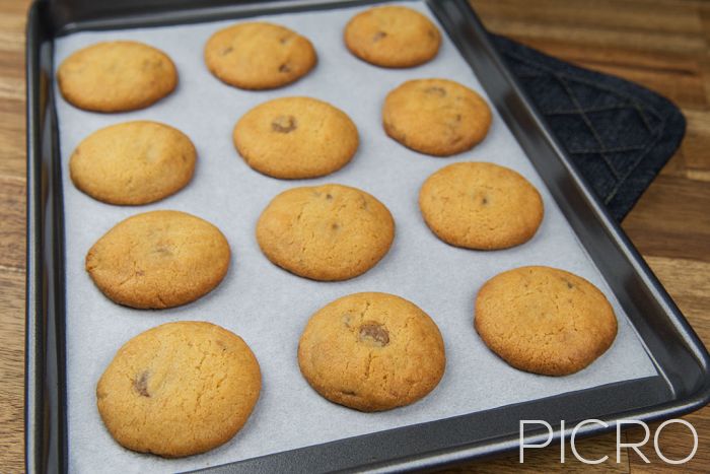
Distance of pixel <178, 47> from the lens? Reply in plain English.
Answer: In camera coordinates, pixel <178, 47> has a depth of 63.8 centimetres.
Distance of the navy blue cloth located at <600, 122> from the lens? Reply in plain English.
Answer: In camera coordinates, the navy blue cloth located at <600, 122> has a depth of 62.4 centimetres.
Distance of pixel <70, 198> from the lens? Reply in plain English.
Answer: In camera coordinates, pixel <70, 198> has a depth of 54.8 centimetres.
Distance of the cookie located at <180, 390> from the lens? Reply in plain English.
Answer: In camera coordinates, the cookie located at <180, 390> has a depth of 46.8 centimetres.
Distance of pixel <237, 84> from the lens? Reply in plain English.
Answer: In camera coordinates, pixel <237, 84> has a depth of 61.2 centimetres.
